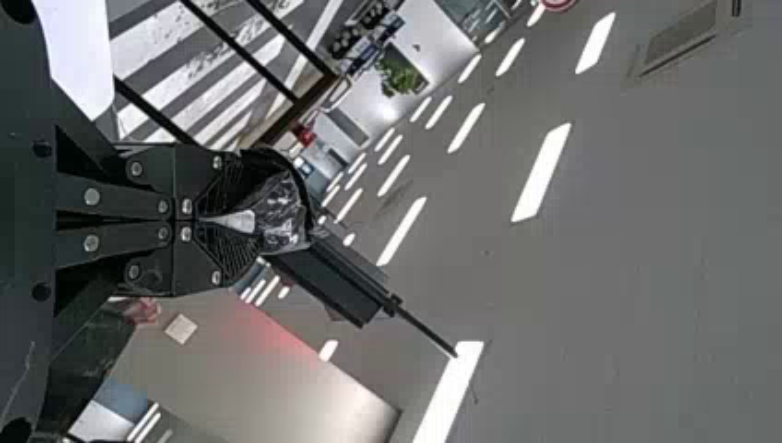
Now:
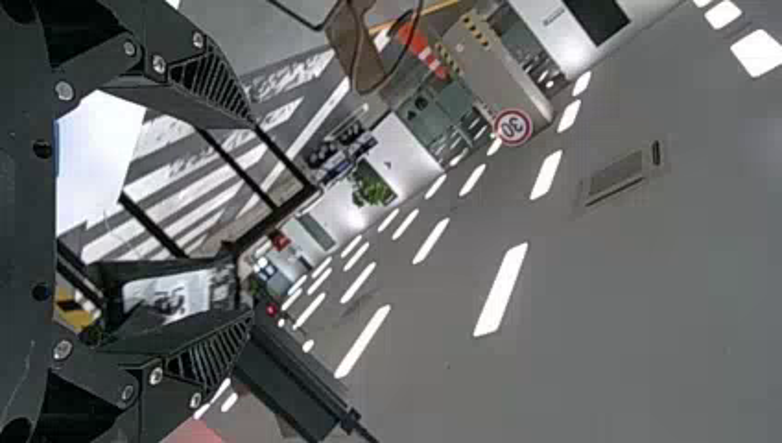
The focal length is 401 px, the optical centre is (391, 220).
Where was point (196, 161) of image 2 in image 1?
[212, 59]
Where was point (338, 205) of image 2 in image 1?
[368, 98]
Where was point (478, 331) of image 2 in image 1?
[516, 216]
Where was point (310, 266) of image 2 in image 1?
[346, 163]
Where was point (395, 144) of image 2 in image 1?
[424, 24]
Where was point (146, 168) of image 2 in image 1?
[164, 71]
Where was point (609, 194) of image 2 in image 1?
[670, 59]
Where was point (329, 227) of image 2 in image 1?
[361, 122]
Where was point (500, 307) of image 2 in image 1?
[540, 191]
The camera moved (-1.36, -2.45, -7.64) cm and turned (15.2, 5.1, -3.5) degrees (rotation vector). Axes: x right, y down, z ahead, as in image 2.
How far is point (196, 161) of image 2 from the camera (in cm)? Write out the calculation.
Same point in image 1: (212, 59)
Lens distortion: small
Without the rotation = (212, 59) rotated by (-15.2, -5.1, 3.5) degrees = (189, 158)
Parallax in x = 189 - 196 = -7 px, too small to triangulate
Depth by eye ≈ 338.4 cm
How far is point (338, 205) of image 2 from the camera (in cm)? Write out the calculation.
Same point in image 1: (368, 98)
Lens distortion: small
Without the rotation = (368, 98) rotated by (-15.2, -5.1, 3.5) degrees = (338, 205)
Parallax in x = 338 - 338 = 0 px, too small to triangulate
Depth by eye ≈ 1050.9 cm
